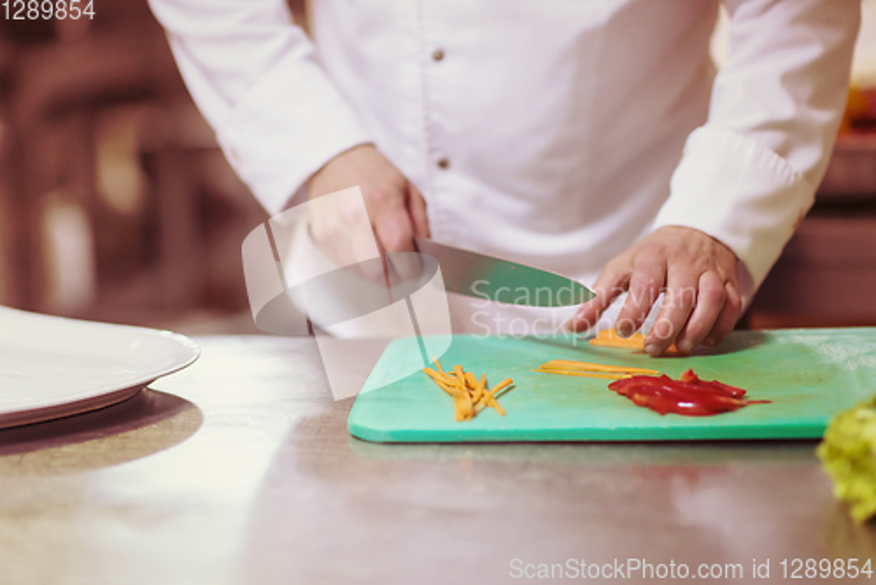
which is nearer, the chopped vegetable pile located at (x=682, y=394) or the knife located at (x=501, y=279)
The chopped vegetable pile.

Actual length of the chopped vegetable pile located at (x=682, y=394), please. Use cm.
~12.4 cm.

I'm about to grab the knife located at (x=501, y=279). How wide is it? Use cm.
~4.2 cm.

The knife located at (x=501, y=279) to the chopped vegetable pile located at (x=682, y=394), how far? Use cm.
~27.8 cm.

